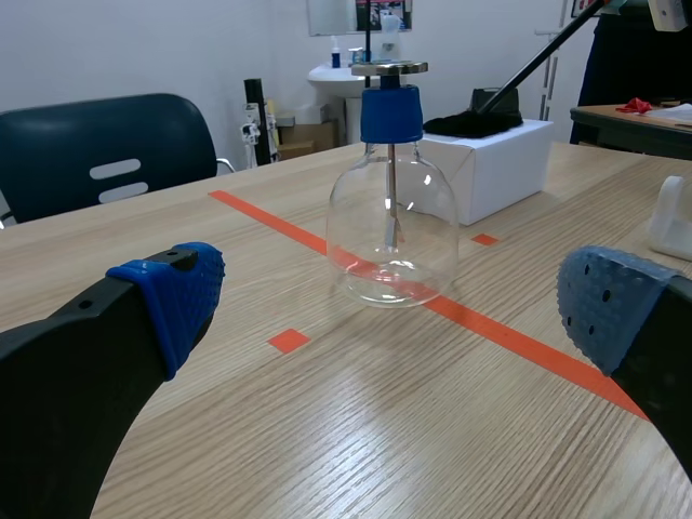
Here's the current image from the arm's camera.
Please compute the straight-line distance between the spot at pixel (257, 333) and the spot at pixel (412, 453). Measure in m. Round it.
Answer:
0.13
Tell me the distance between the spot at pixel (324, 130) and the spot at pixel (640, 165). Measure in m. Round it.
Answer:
2.18
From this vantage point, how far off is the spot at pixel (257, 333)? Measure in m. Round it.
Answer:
0.29
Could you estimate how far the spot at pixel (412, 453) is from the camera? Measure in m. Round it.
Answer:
0.20
